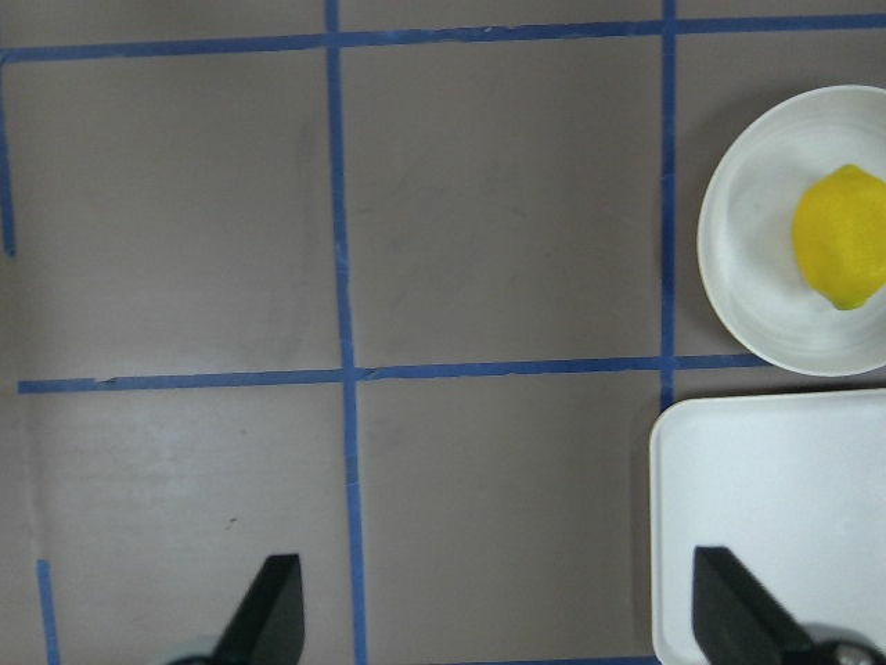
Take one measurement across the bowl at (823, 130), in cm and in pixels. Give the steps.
Actual size ≈ 18.7 cm
Edges: (791, 97), (791, 370)
Size in pixels = 370 - 97 = 273 px
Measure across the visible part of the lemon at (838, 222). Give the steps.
Actual size ≈ 9.3 cm
Edges: (838, 168), (838, 308)
Size in pixels = 308 - 168 = 140 px
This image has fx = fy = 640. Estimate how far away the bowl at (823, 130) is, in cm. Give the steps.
Distance from the camera = focal length × actual size / size in pixels = 640 × 18.7 / 273 = 43.8 cm
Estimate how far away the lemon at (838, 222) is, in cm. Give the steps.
Distance from the camera = focal length × actual size / size in pixels = 640 × 9.3 / 140 = 42.5 cm
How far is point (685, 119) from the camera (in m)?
0.458
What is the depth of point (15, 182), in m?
0.466
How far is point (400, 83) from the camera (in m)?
0.456
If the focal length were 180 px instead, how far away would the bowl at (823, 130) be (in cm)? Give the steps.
Distance from the camera = focal length × actual size / size in pixels = 180 × 18.7 / 273 = 12.3 cm
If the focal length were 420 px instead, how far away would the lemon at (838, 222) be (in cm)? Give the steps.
Distance from the camera = focal length × actual size / size in pixels = 420 × 9.3 / 140 = 27.9 cm
